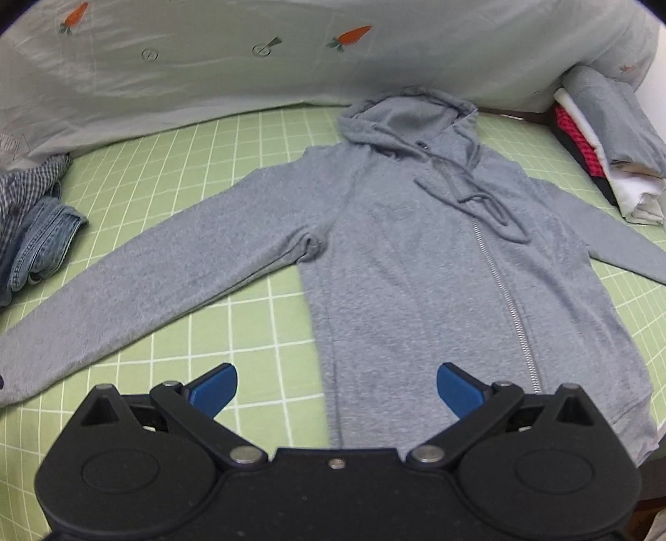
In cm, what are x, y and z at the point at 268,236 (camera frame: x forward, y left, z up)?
(29.6, 7.1, 5.3)

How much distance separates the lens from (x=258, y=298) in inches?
10.53

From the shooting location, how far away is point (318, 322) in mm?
254

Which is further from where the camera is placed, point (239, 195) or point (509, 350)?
point (239, 195)

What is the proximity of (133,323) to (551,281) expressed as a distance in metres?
0.428

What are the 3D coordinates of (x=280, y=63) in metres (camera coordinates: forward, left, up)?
(0.390, 0.096, 0.358)

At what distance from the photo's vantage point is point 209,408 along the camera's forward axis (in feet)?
0.317

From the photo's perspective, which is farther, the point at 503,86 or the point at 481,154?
the point at 503,86

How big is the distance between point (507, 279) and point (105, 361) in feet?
1.322

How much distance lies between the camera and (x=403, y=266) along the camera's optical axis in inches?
11.45

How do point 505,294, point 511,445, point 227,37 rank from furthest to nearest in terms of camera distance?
point 227,37
point 505,294
point 511,445

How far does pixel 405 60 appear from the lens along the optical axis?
412 mm

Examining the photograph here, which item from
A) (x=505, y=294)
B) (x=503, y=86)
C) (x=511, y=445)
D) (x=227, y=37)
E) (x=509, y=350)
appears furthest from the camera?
(x=503, y=86)

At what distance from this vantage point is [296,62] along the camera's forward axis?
393 mm

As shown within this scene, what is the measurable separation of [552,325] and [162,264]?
0.401 metres

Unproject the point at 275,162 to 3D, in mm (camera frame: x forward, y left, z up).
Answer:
(381, 87, 169)

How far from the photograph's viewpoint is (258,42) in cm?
34.4

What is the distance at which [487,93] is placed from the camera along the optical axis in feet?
1.581

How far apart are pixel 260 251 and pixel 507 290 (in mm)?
245

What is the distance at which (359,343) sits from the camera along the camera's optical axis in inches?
9.62

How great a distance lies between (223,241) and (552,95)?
749 mm

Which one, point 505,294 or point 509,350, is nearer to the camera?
point 509,350

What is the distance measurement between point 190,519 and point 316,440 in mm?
184
